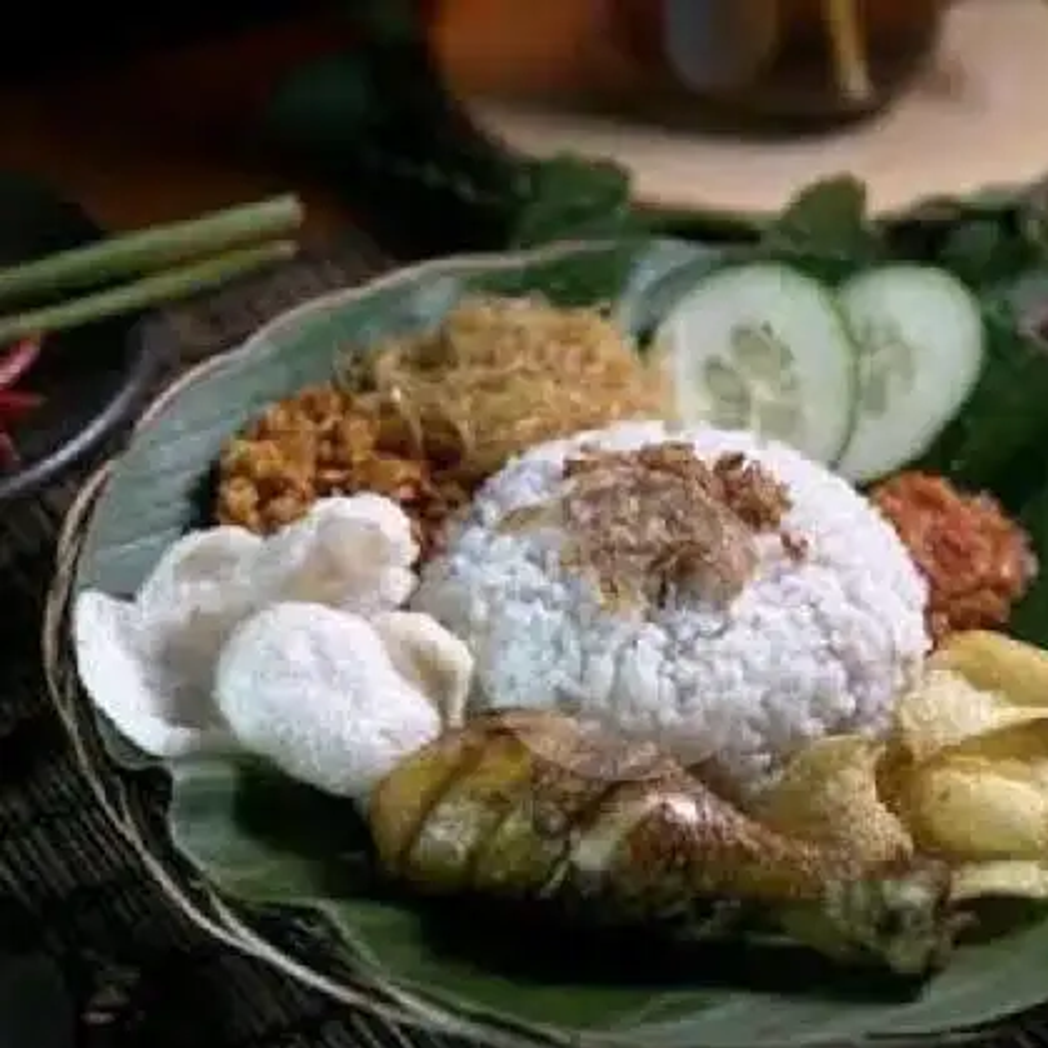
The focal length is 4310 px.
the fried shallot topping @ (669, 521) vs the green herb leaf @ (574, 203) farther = The green herb leaf
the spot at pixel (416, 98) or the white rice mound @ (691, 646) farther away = The spot at pixel (416, 98)
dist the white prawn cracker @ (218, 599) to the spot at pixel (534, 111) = 32.1cm
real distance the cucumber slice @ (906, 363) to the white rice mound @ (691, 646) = 12.2cm
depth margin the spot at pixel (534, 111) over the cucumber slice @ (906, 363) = 19.7cm
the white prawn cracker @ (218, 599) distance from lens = 87.9cm
